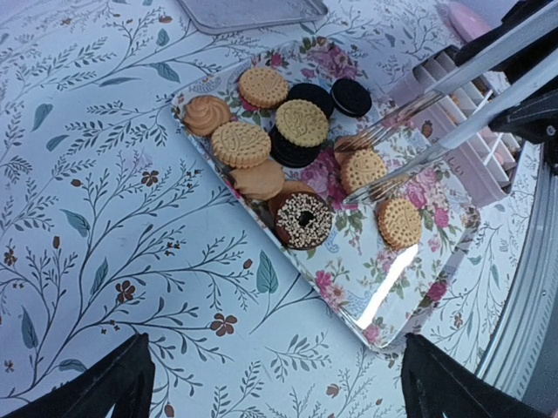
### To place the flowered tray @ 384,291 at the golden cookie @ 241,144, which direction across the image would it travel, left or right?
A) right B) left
B

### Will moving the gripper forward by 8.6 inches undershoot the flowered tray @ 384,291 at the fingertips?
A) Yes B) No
B

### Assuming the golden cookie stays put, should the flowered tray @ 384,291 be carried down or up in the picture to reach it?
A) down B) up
B

